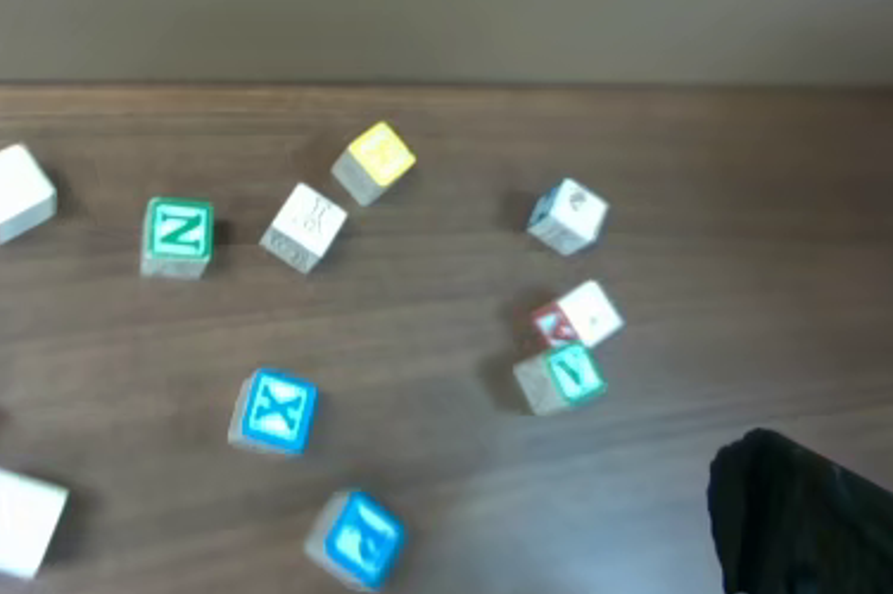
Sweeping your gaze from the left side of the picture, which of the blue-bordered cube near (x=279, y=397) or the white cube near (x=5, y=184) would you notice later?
the blue-bordered cube
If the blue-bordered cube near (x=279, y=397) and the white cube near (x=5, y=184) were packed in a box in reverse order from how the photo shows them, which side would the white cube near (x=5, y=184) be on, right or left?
right
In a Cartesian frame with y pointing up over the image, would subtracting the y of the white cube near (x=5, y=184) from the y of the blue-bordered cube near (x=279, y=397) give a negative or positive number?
negative
